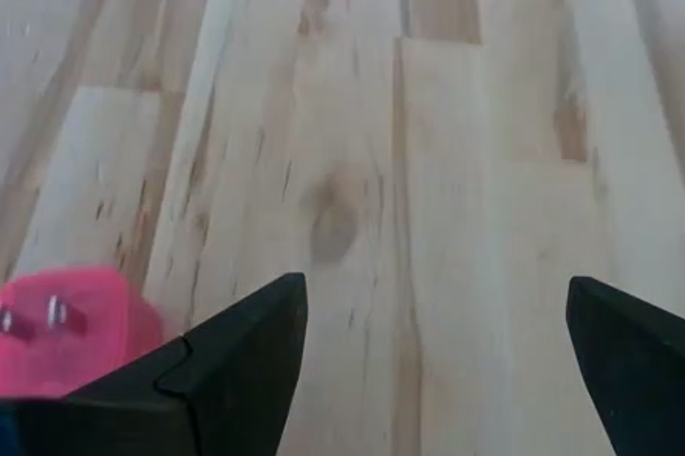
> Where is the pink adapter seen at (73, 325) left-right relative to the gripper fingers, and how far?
3.7 inches to the left, approximately.
